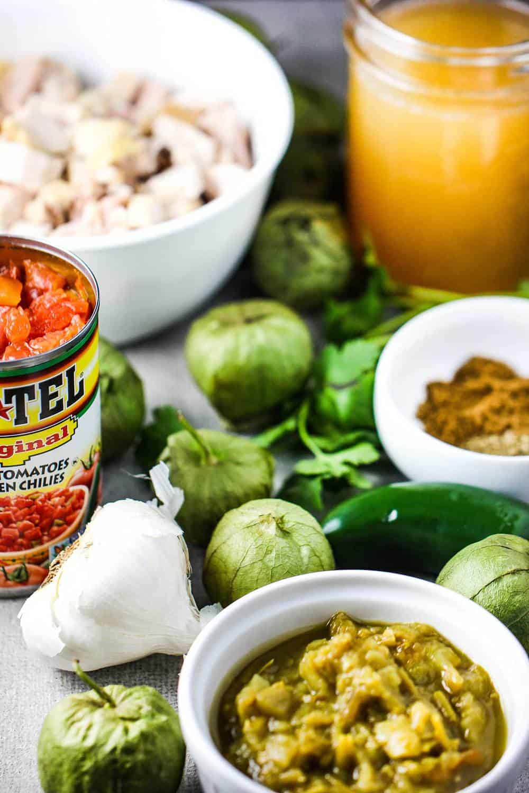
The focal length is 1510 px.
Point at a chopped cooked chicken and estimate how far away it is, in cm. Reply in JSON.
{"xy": [104, 141], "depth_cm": 55.5}
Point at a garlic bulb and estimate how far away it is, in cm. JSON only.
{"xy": [118, 589], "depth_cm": 43.1}
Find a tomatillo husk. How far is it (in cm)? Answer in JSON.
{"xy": [263, 549], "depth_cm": 44.6}
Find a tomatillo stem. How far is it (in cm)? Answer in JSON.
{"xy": [198, 439], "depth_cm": 47.7}
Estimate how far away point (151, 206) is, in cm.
53.3
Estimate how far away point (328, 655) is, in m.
0.408
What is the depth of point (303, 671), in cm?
40.8
